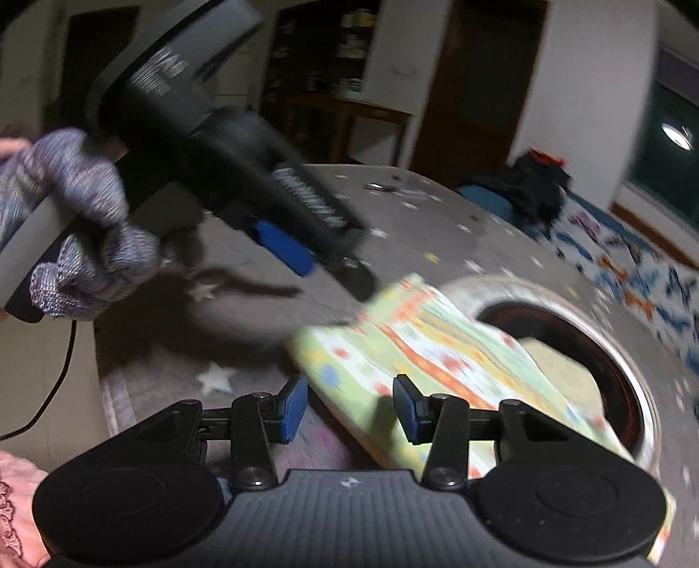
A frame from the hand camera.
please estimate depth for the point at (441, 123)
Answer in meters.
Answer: 2.27 m
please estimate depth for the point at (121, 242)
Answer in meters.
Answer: 0.11 m
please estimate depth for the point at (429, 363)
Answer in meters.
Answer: 0.20 m
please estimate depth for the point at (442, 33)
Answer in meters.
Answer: 1.89 m
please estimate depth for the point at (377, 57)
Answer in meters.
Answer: 2.44 m
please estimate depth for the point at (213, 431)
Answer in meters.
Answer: 0.08 m
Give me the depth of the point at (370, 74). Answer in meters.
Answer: 2.56 m
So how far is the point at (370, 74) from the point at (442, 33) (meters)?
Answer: 0.87 m
